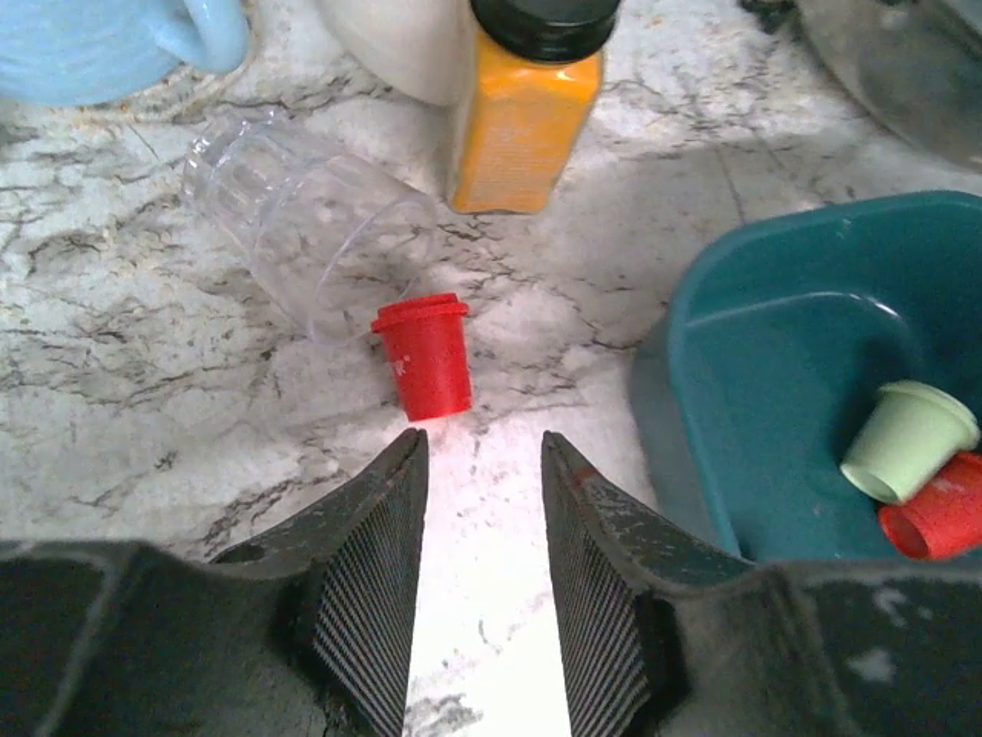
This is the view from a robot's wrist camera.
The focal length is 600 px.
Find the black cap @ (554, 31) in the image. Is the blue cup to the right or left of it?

Left

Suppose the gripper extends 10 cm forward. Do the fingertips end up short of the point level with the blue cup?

Yep

